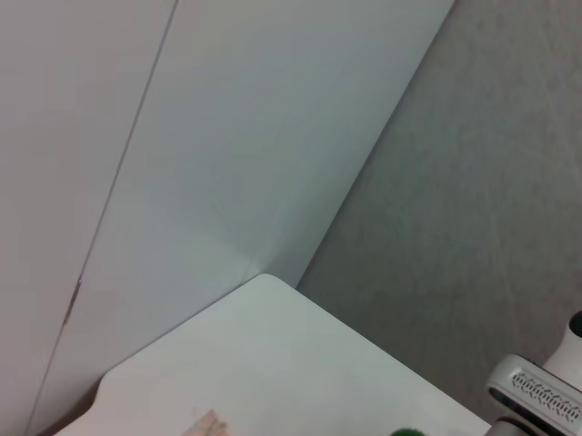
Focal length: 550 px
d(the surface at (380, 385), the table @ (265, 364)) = 17.4 cm
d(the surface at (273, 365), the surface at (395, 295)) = 52.5 cm
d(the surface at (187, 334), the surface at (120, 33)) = 43.1 cm
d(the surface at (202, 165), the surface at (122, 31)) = 19.3 cm
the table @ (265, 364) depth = 69.9 cm
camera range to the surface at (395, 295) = 116.6 cm
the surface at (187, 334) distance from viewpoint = 68.5 cm
